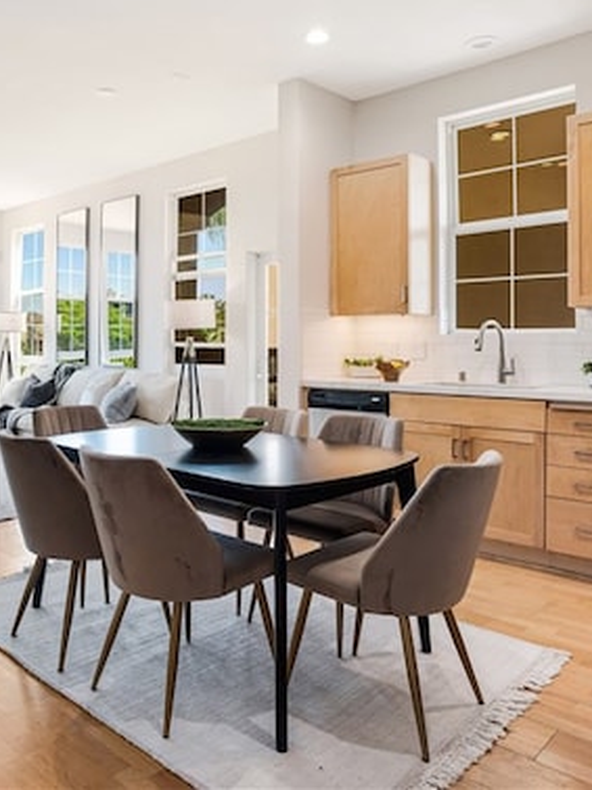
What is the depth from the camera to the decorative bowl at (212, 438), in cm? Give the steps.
Edge pixels: (174, 429), (263, 428)
Real size parallel to the image plane ≈ 33.7 cm
Size in the image = √((263 − 174)² + (429 − 428)²) = 89 px
Focal length ≈ 690 px
Depth = focal length × real size ÷ size in the image = 690 × 33.7 ÷ 89 = 261.3 cm
